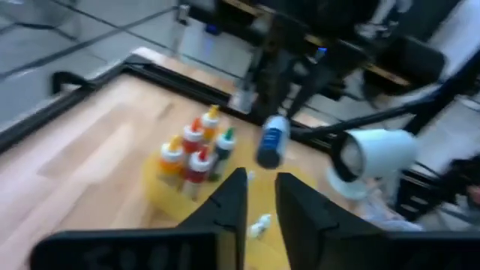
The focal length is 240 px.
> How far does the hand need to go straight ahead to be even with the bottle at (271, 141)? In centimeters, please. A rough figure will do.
about 5 centimeters
